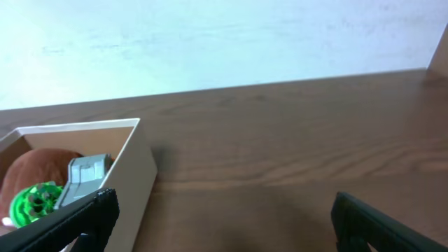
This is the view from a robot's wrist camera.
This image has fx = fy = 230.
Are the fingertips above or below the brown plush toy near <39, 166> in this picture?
Below
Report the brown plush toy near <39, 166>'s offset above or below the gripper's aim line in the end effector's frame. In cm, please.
Down 9.2 centimeters
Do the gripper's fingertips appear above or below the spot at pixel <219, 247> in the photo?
Above
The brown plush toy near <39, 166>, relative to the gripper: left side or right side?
Left
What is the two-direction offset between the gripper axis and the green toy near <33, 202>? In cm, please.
Left 20.1 centimeters, down 10.3 centimeters
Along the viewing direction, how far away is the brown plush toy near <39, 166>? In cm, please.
27.8 centimeters
